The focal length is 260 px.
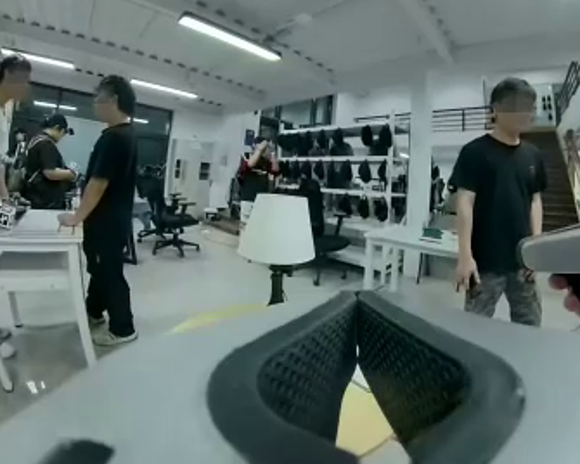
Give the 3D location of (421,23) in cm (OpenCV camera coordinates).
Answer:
(119.6, -197.3, 174.7)

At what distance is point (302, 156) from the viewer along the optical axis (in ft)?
12.509

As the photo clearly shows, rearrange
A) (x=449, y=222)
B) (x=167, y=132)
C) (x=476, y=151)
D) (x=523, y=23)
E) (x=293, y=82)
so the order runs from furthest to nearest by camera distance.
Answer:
(x=167, y=132)
(x=293, y=82)
(x=449, y=222)
(x=523, y=23)
(x=476, y=151)

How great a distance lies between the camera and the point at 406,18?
198.2 cm

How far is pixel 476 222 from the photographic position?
3.361 ft

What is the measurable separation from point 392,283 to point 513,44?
312.0 centimetres

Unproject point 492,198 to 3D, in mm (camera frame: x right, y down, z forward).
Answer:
(903, -111, 951)

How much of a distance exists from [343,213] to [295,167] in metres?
1.182

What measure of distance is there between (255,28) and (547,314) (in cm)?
463.1

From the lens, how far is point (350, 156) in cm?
309.7

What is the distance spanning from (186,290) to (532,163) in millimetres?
3011

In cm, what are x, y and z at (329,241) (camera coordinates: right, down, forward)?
(47.0, 12.2, 316.3)

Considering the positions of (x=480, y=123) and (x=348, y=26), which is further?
(x=480, y=123)

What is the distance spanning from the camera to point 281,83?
4.567m

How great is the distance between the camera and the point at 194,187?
20.345 ft

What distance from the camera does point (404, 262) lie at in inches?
125.53

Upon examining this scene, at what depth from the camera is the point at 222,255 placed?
3860mm

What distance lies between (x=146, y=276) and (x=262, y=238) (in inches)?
106.79

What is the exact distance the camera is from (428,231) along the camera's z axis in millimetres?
1680

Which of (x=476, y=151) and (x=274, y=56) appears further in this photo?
(x=274, y=56)

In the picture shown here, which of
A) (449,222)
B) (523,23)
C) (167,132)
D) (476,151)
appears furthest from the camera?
(167,132)

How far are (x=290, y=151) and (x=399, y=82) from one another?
6.593ft

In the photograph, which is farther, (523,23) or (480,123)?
(480,123)
